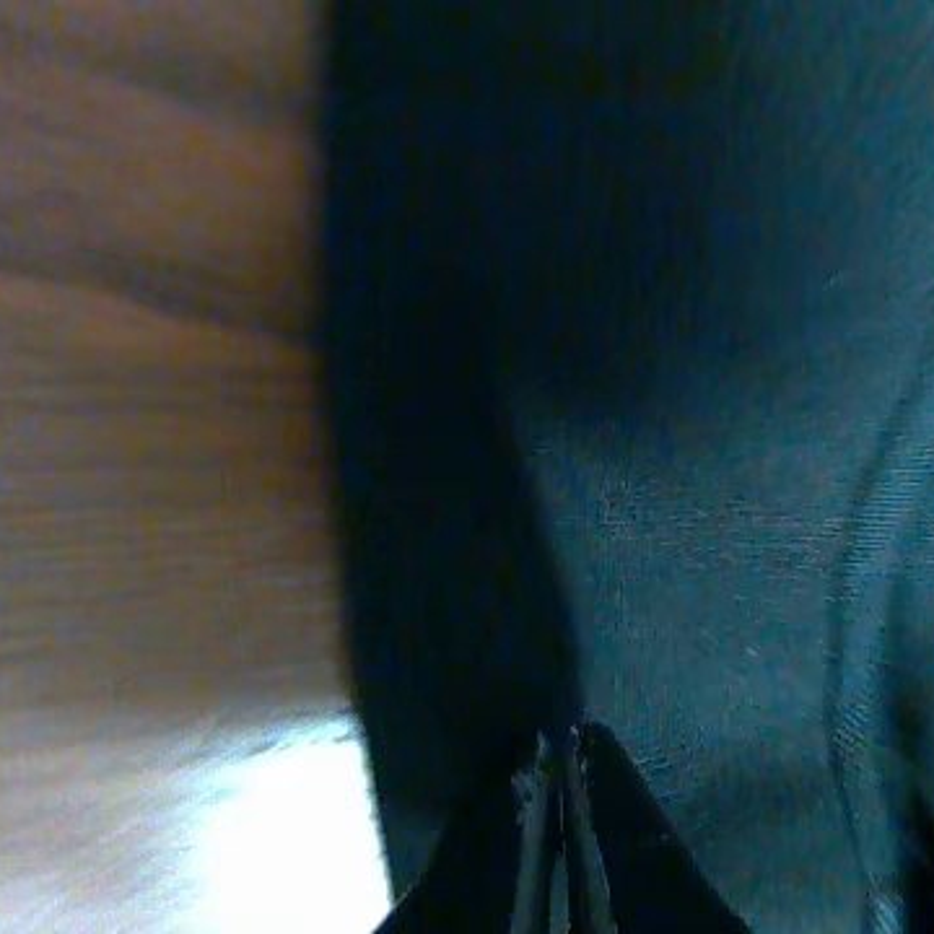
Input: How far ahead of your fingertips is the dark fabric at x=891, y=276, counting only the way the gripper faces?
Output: 2.9 cm.
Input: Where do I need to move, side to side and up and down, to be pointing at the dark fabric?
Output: Right: 4.0 cm, then up: 4.9 cm.
